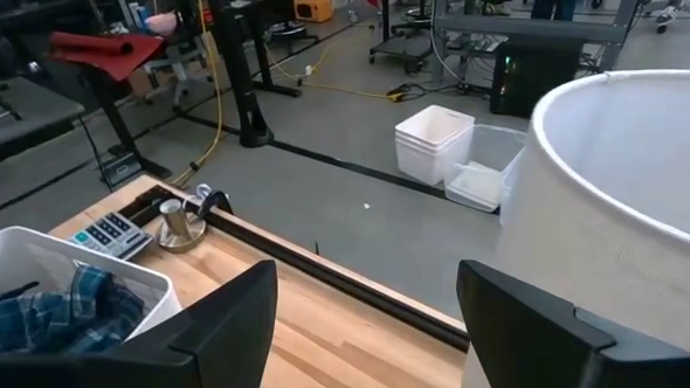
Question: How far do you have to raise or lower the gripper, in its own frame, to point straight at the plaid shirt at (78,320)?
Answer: Down: 17.7 cm

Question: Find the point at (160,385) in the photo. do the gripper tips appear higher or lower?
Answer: Higher

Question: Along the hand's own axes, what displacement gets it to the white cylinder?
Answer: Right: 8.0 cm, up: 0.0 cm and forward: 2.1 cm

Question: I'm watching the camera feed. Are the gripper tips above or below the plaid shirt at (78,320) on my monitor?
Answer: Above

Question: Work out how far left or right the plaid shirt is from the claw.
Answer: Left: 26.4 cm

